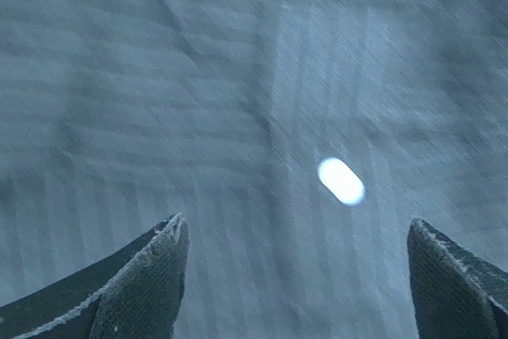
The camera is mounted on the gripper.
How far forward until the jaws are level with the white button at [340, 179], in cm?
5.6 cm
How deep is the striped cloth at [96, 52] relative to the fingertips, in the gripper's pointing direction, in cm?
9.2 cm
